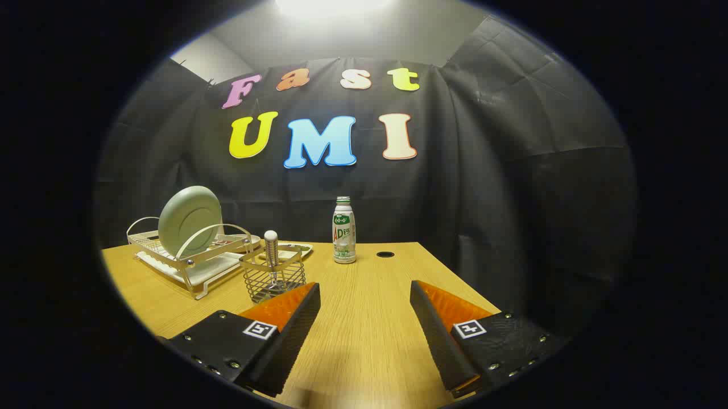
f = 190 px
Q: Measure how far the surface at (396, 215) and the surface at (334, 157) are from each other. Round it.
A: ~41 centimeters
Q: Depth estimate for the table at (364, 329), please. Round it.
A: That's 20 centimeters.
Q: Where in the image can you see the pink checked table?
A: I don't see the pink checked table anywhere in the frame.
